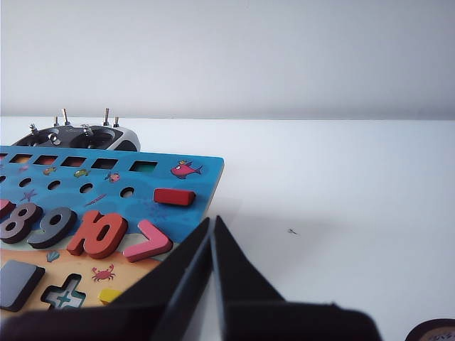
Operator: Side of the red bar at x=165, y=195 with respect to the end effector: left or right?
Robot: I'd say left.
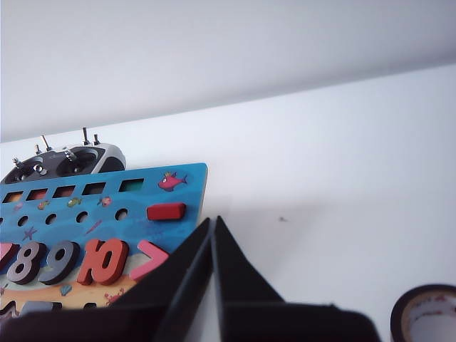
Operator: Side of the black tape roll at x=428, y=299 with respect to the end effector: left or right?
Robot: I'd say right.
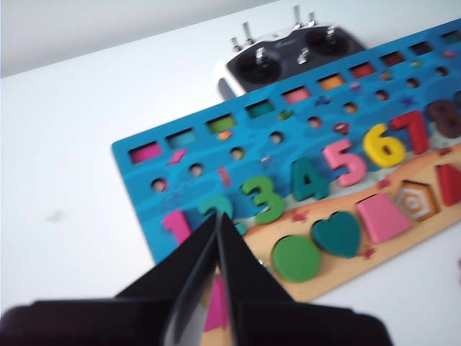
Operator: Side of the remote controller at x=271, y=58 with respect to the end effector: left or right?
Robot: I'd say right.
